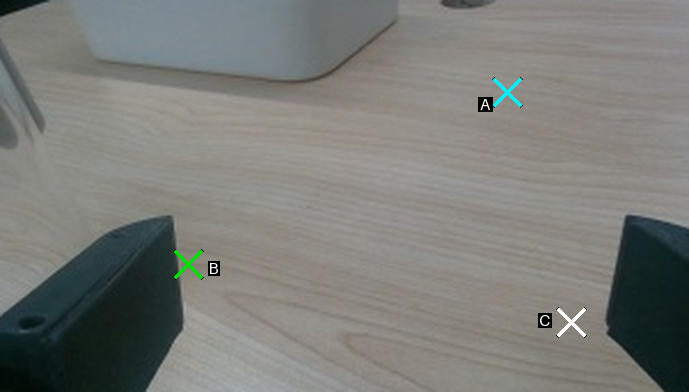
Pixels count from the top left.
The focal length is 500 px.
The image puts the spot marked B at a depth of 8.0 inches.
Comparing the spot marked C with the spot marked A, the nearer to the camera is the spot marked C.
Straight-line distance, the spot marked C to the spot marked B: 5.6 inches.
